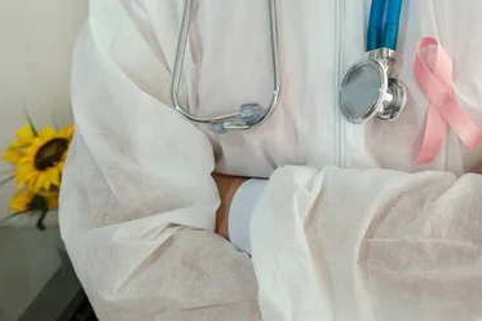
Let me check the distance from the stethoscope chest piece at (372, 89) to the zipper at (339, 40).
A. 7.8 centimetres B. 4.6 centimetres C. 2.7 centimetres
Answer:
A. 7.8 centimetres
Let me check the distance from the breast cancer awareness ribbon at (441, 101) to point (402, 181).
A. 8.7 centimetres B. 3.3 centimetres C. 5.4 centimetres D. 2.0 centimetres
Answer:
A. 8.7 centimetres
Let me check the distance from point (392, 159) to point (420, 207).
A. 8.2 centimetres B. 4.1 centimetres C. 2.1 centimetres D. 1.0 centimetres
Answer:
A. 8.2 centimetres
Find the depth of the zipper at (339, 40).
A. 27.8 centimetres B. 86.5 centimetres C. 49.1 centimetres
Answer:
B. 86.5 centimetres
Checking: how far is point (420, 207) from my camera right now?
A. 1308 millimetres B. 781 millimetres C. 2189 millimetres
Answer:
B. 781 millimetres
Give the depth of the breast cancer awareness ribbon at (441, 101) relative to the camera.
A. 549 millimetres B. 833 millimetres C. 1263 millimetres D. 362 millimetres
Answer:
B. 833 millimetres
